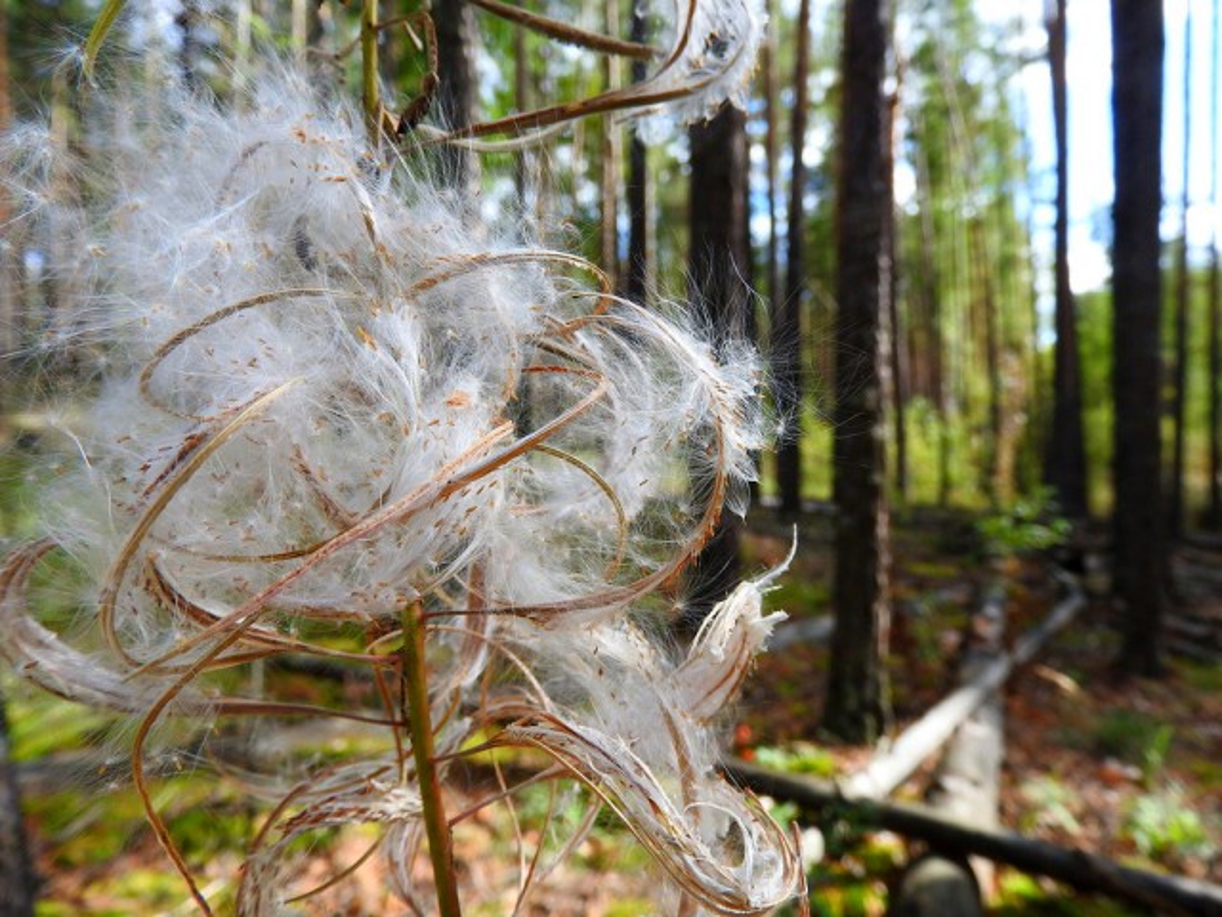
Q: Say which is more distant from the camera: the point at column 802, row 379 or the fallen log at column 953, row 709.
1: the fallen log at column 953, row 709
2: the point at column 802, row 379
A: 1
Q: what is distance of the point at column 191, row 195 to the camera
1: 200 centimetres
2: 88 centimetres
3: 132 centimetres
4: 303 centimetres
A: 3
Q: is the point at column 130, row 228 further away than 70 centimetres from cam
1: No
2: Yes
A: 2
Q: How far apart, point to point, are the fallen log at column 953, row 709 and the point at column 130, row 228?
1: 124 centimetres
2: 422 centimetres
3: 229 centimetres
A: 2
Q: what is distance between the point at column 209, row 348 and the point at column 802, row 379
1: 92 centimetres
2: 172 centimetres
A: 1
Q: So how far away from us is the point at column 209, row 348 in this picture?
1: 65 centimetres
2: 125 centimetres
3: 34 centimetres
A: 2
